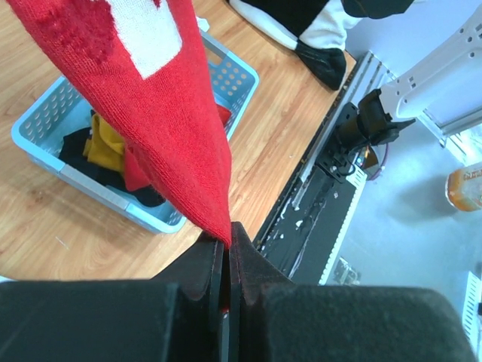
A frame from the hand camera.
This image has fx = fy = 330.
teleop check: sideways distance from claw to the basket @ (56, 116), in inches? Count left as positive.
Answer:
8.6
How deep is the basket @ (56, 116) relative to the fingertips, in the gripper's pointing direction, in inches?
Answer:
9.7
